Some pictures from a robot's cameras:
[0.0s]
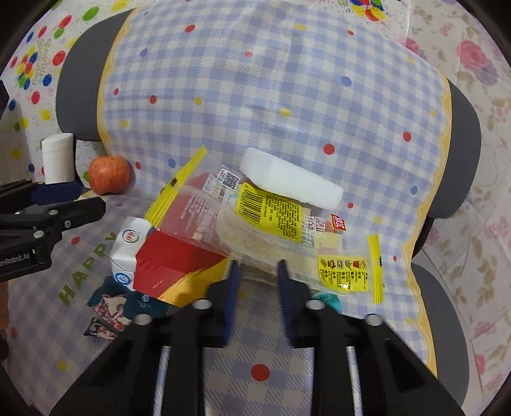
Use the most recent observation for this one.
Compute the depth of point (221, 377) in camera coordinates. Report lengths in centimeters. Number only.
11.0
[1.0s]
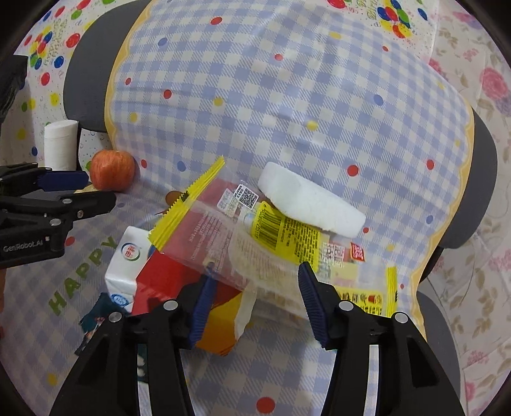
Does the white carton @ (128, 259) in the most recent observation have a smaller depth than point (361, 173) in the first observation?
yep
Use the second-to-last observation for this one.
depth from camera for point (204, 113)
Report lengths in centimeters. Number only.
21.9
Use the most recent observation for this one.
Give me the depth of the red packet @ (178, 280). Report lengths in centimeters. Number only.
11.6
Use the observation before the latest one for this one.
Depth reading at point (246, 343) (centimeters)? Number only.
13.9
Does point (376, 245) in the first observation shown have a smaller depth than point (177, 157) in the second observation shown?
yep
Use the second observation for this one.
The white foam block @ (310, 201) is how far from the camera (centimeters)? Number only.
17.6
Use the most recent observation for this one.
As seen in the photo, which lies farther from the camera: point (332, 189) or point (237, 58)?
point (332, 189)
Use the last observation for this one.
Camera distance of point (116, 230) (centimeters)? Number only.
19.2
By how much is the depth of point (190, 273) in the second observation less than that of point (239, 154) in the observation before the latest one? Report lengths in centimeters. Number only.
13.0
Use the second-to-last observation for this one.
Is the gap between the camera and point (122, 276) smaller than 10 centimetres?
nope
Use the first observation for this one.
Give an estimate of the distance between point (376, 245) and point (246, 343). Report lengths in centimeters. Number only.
16.1
